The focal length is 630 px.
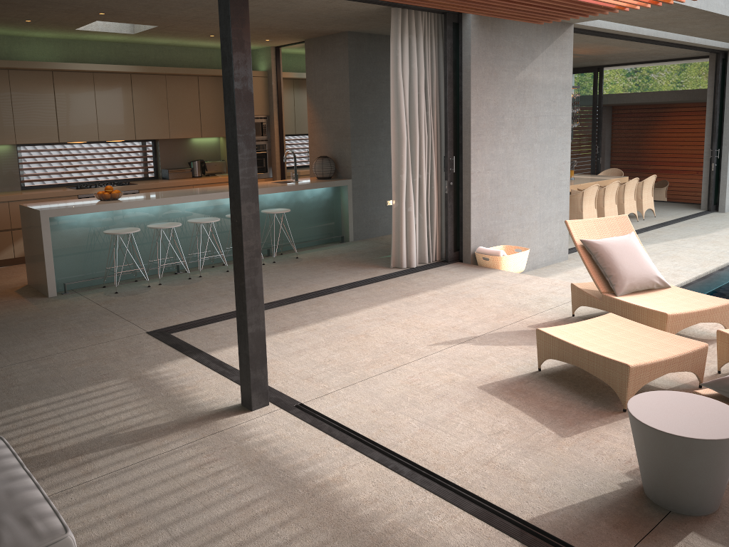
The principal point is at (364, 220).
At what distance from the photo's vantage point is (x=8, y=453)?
101 inches

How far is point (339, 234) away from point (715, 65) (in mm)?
9006

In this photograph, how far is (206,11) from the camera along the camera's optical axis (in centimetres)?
698

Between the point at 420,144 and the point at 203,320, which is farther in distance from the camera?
the point at 420,144

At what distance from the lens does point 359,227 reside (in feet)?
30.1

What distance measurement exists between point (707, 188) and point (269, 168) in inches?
361

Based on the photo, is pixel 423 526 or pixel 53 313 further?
pixel 53 313

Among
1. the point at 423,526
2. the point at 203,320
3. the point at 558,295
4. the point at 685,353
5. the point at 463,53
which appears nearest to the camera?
the point at 423,526

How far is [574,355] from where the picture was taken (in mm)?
3954

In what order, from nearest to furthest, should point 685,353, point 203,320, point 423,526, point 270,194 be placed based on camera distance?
point 423,526
point 685,353
point 203,320
point 270,194

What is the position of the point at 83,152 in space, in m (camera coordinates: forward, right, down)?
(9.22, -4.12, -1.01)

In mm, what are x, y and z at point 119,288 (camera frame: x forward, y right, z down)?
(6760, -2628, 724)

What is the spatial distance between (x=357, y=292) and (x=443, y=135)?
2305mm

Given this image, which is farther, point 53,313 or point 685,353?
point 53,313

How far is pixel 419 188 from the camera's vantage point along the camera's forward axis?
7400 millimetres

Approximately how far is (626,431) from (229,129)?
275cm

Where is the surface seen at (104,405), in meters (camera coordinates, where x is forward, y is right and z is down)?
(3.87, -1.60, 1.14)

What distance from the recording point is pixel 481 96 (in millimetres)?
7375

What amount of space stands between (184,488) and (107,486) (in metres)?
0.37

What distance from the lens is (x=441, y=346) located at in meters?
4.80

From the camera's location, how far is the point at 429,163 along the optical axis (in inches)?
292

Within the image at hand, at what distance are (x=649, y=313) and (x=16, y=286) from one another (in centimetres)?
637

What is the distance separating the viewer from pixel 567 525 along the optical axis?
8.68 feet
